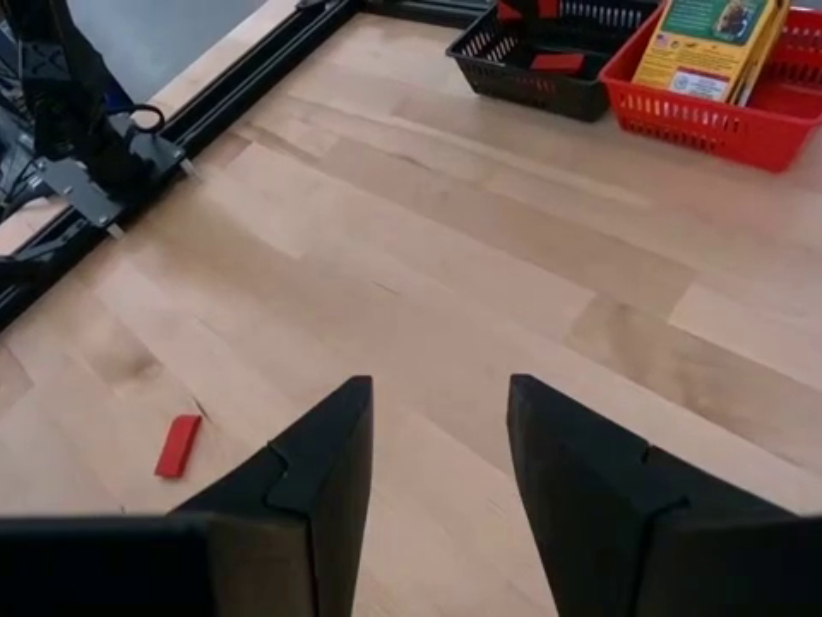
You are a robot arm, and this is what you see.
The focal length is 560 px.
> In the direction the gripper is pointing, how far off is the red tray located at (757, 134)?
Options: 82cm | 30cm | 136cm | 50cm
30cm
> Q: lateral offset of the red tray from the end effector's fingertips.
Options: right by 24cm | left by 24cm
right by 24cm
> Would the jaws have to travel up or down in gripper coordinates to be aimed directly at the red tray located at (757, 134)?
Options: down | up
up
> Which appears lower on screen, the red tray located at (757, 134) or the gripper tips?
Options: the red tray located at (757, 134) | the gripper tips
the gripper tips
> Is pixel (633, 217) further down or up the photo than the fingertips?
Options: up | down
up
